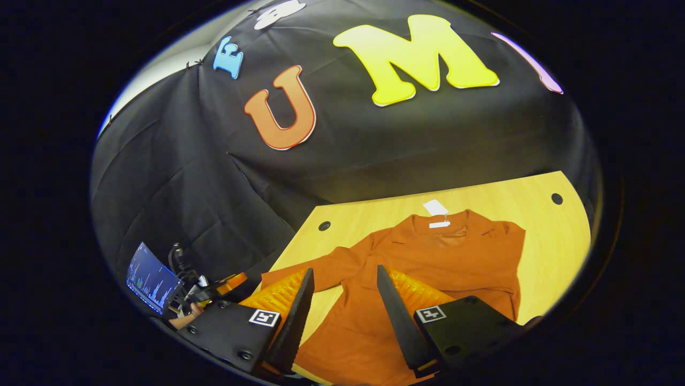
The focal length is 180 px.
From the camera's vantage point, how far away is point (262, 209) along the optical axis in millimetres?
811

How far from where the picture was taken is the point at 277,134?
550 millimetres

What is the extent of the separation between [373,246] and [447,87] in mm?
539

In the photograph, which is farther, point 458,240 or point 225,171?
point 225,171

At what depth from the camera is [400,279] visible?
11.7 cm

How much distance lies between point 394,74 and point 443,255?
0.520 m

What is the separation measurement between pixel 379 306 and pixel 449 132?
0.513 metres

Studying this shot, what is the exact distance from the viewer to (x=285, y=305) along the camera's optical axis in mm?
84

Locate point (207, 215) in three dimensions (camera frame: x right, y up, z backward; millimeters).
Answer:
(-652, -96, -637)

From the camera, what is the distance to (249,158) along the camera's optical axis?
0.673m

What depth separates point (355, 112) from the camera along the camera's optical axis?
1.402 ft

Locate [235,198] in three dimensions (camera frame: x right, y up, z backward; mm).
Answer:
(-533, -3, -735)

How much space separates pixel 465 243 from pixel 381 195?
1.181 feet

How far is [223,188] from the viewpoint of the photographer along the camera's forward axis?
0.695 m

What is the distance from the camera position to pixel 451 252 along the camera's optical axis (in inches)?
13.11

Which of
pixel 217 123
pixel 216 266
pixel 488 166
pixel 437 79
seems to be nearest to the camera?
pixel 437 79

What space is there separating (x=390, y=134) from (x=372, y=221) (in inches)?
12.55

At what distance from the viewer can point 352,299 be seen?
1.127ft

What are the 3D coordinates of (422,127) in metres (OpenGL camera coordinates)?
(0.210, 0.209, -0.388)

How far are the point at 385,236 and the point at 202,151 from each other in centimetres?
89.6

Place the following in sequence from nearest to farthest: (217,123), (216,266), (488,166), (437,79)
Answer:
(437,79), (488,166), (217,123), (216,266)

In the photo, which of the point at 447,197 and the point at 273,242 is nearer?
the point at 447,197
